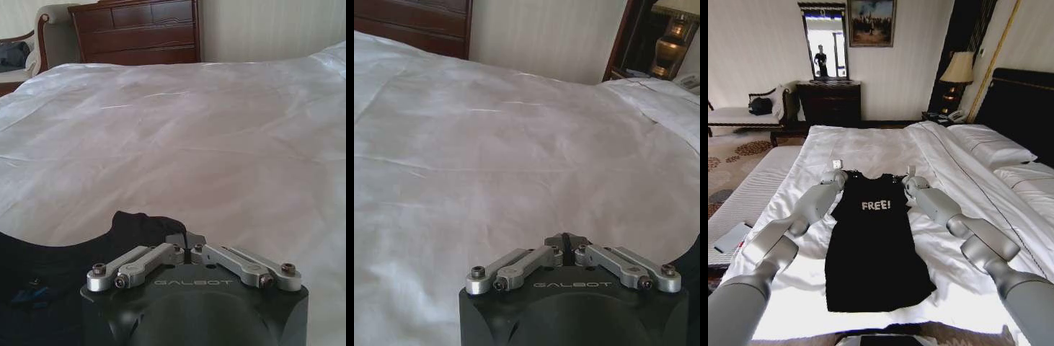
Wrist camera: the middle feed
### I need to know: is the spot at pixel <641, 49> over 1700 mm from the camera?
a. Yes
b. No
a

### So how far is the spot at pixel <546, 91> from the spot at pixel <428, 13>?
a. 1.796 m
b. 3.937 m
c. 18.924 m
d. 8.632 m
a

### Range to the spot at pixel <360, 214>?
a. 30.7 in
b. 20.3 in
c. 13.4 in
c

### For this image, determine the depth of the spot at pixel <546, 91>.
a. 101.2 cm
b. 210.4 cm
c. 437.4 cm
a

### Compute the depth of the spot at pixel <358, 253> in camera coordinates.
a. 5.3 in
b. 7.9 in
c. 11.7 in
c

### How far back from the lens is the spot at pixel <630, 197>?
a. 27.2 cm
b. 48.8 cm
b

